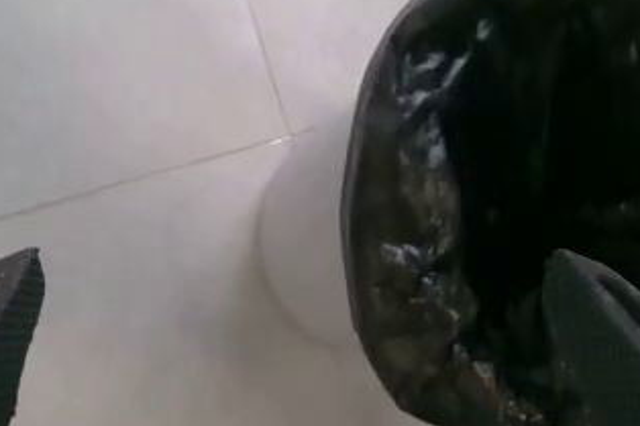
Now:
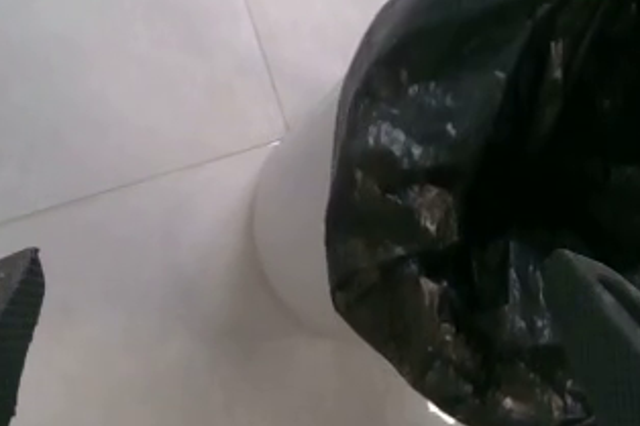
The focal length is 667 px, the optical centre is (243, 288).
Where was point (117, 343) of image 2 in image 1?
[117, 337]
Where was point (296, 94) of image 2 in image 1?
[298, 94]
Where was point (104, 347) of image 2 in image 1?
[105, 341]
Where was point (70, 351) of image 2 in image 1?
[71, 345]
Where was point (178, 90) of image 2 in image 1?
[181, 88]
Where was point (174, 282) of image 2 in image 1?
[174, 278]
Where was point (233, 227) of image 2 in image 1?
[233, 225]
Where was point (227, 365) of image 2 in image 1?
[225, 361]
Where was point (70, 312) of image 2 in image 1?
[71, 307]
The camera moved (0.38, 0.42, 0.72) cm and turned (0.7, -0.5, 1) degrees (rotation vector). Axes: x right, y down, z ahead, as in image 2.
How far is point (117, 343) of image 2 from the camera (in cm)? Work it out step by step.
In image 1: (117, 337)
Lens distortion: small
With the camera's turn undone = (117, 337) rotated by (-0.7, 0.5, -1) degrees = (124, 347)
Disparity in x = 124 - 117 = 7 px, too small to triangulate
Depth by eye ~ 48.4 cm
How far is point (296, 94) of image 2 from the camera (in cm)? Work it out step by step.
In image 1: (298, 94)
Lens distortion: small
With the camera's turn undone = (298, 94) rotated by (-0.7, 0.5, -1) degrees = (300, 102)
Disparity in y = 102 - 94 = 8 px, too small to triangulate
Depth by eye ~ 52.8 cm
